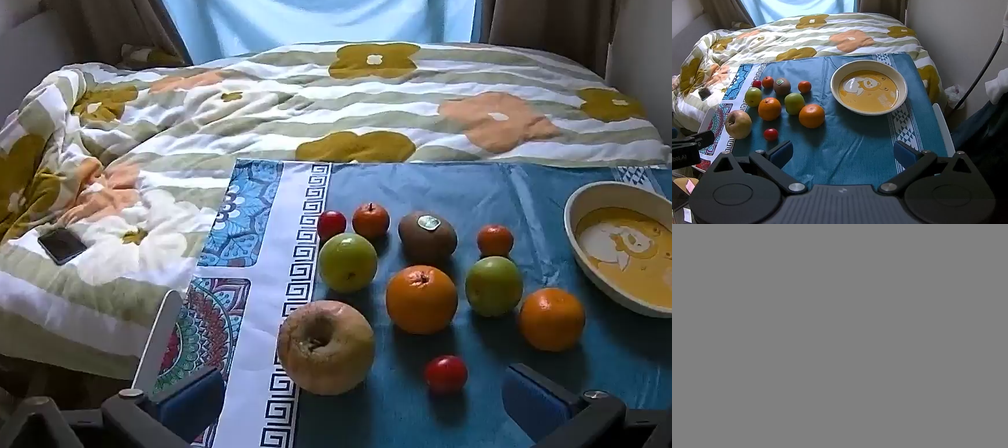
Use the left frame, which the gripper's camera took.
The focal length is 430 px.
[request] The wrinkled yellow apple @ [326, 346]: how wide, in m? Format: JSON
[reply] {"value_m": 0.072}
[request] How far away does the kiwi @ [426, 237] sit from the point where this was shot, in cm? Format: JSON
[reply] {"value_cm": 41.1}
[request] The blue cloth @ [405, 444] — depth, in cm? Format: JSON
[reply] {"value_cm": 30.9}
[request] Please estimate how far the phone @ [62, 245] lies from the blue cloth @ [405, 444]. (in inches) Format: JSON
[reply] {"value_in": 32.9}
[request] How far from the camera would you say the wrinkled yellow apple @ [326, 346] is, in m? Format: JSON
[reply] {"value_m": 0.308}
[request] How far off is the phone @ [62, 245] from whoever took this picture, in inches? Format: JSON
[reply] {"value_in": 30.0}
